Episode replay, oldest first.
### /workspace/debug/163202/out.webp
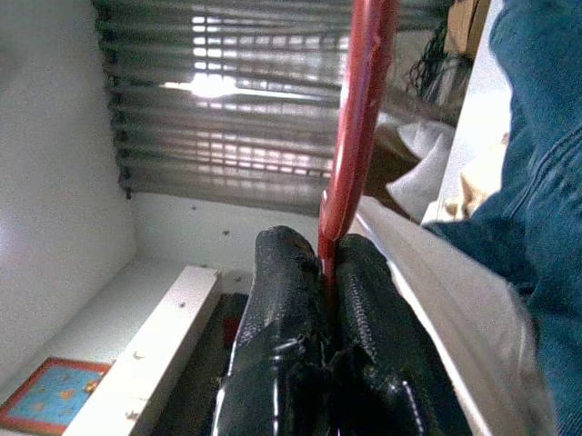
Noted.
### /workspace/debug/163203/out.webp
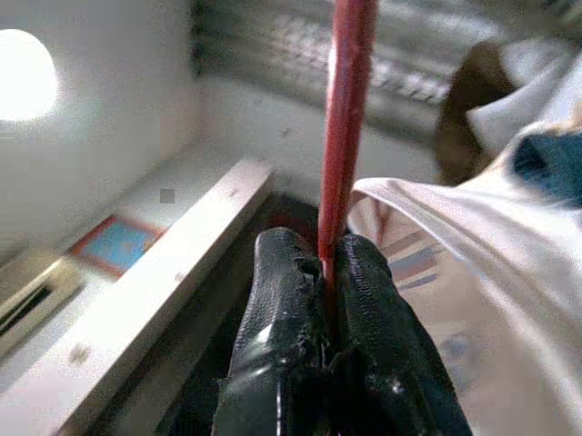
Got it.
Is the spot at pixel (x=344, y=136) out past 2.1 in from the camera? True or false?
True
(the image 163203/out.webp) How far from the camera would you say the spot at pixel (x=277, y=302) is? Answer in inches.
2.6 in
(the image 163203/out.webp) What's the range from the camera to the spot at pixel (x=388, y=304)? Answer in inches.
2.6 in
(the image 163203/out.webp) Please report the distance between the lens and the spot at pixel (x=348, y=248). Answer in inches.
3.1 in
